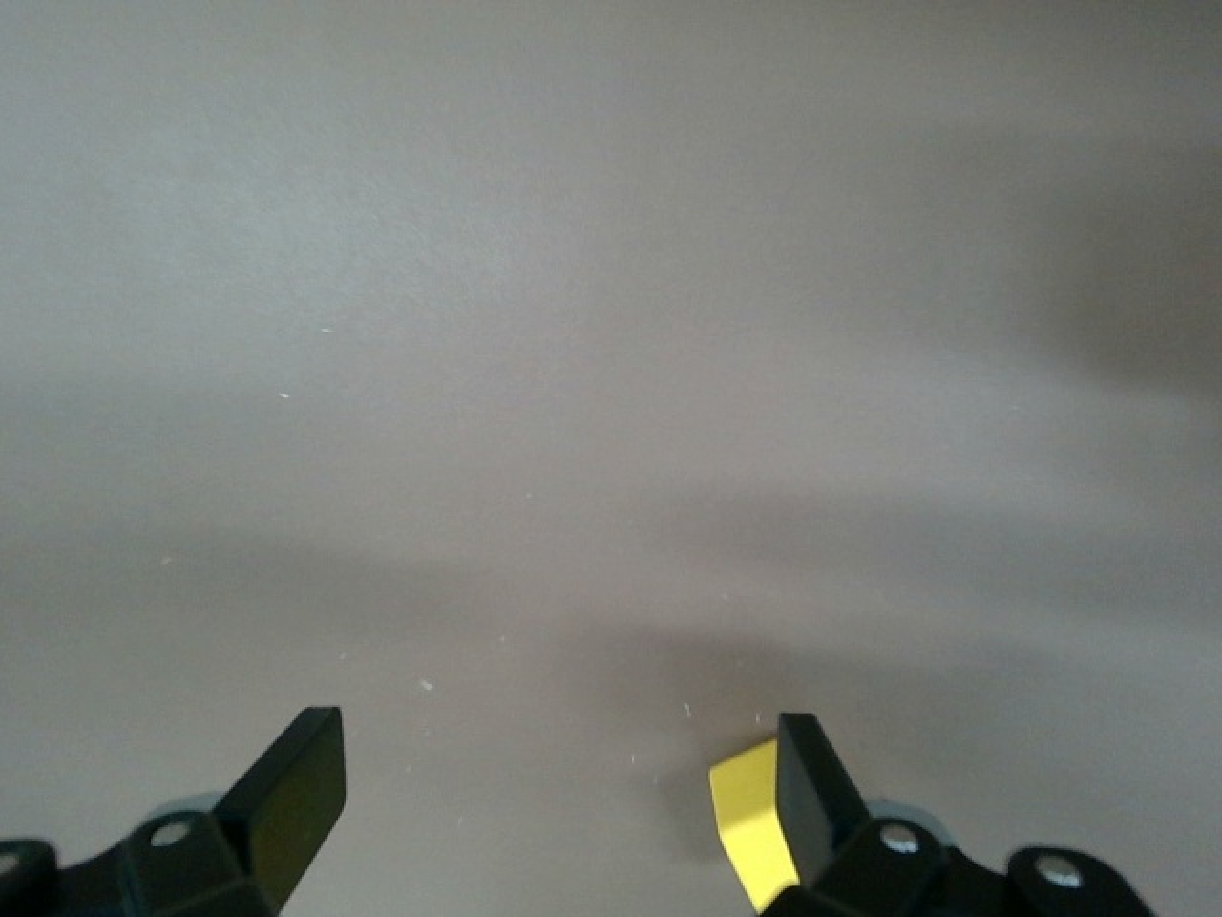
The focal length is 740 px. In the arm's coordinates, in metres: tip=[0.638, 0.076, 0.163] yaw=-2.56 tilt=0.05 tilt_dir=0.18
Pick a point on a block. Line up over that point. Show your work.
Block: pixel (753, 824)
Spot straight below the gripper: (603, 559)
Offset right in the image ≈ 0.060 m
Offset up in the image ≈ -0.098 m
Image right, in the arm's axes = (cos(yaw), sin(yaw)) = (cos(-2.56), sin(-2.56)) = (-0.836, -0.549)
Image up, in the arm's axes = (-sin(yaw), cos(yaw)) = (0.549, -0.836)
Move = offset right × image right + offset up × image up = 0.060 × (-0.836, -0.549) + (-0.098) × (0.549, -0.836) = (-0.104, 0.049) m
Target = tip + move = (0.638, 0.076) + (-0.104, 0.049) = (0.534, 0.125) m
Length of the move = √((-0.104)² + 0.049²) = 0.115 m
Lined up to begin with (within 0.02 m)? 0.115 ≥ 0.02, so no
